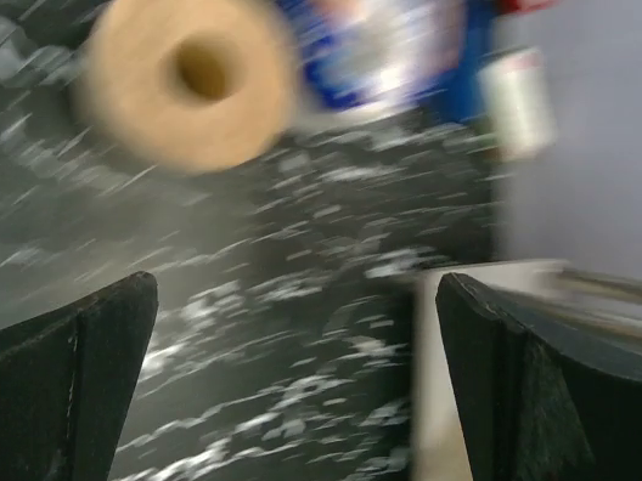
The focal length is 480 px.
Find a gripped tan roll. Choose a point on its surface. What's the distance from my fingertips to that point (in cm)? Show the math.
Where the fingertips would meet: at (297, 281), depth ≈ 14.9 cm
Gripped tan roll: at (189, 78), depth ≈ 29.8 cm
Ahead = object depth - fingertip depth = 29.8 - 14.9 = 14.9 cm
Right of the fingertips ≈ -7.6 cm
Down from the fingertips ≈ -11.0 cm
Total distance = √(ahead² + right² + down²) = √(14.9² + (-7.6)² + (-11.0)²) = 20.0 cm
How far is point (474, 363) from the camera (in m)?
0.116
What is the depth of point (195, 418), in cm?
40.0
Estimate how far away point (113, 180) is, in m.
0.352
